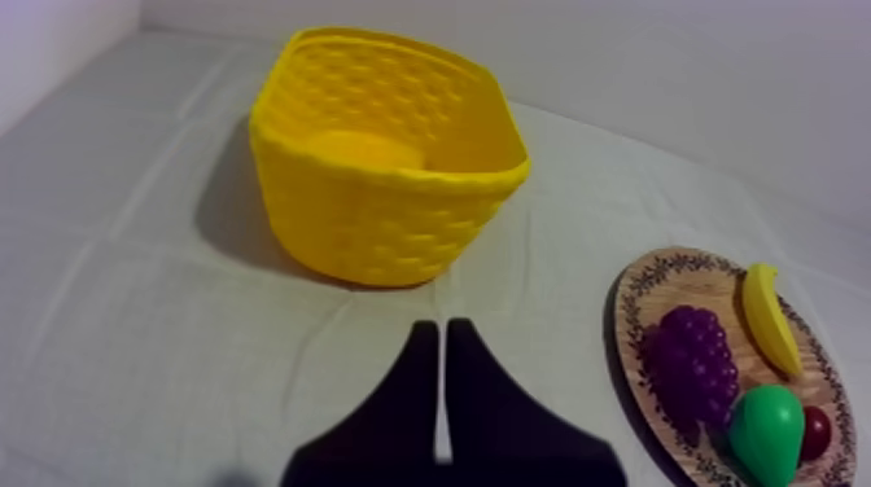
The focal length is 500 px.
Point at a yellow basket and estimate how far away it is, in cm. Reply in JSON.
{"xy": [388, 149], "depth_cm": 50.5}
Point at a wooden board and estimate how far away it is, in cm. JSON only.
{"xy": [678, 276], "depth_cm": 47.9}
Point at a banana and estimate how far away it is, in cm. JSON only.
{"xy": [766, 320], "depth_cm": 43.1}
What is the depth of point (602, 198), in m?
0.571
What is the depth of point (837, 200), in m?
0.777
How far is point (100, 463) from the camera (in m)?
0.220
